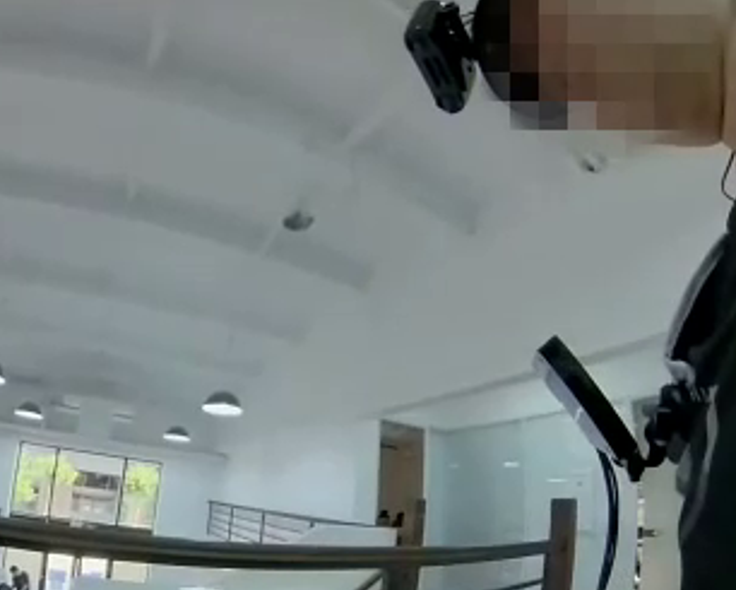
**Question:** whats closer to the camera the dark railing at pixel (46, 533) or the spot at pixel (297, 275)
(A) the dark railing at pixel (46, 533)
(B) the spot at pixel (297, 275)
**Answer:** A

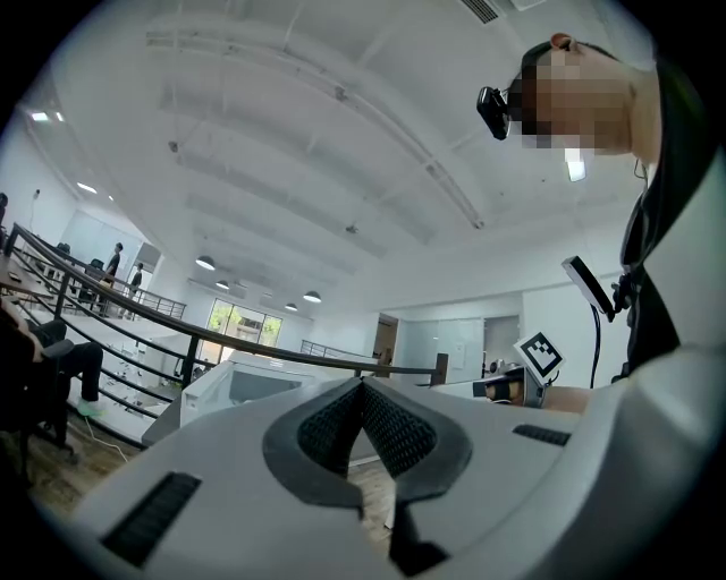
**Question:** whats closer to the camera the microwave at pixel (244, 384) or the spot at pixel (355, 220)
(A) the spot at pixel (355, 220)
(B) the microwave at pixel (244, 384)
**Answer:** B

